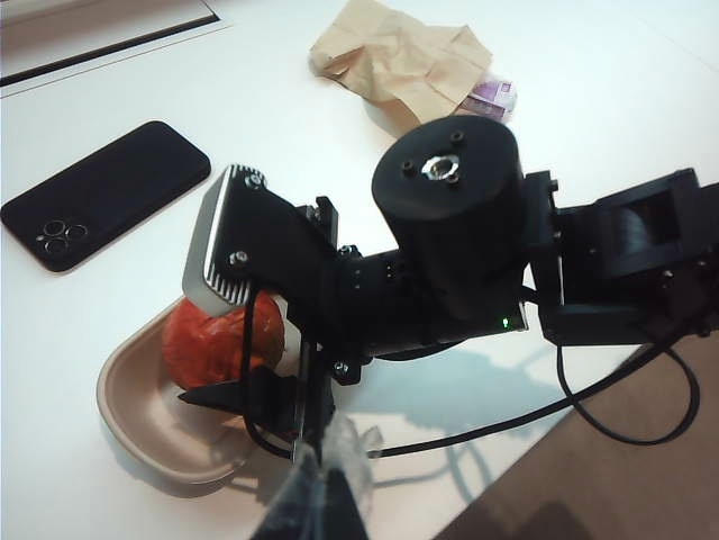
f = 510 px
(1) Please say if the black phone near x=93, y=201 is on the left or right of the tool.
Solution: left
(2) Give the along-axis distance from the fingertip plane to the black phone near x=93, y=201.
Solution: 13.5 inches
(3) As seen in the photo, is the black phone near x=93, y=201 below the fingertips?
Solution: no
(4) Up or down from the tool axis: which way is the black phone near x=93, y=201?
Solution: down
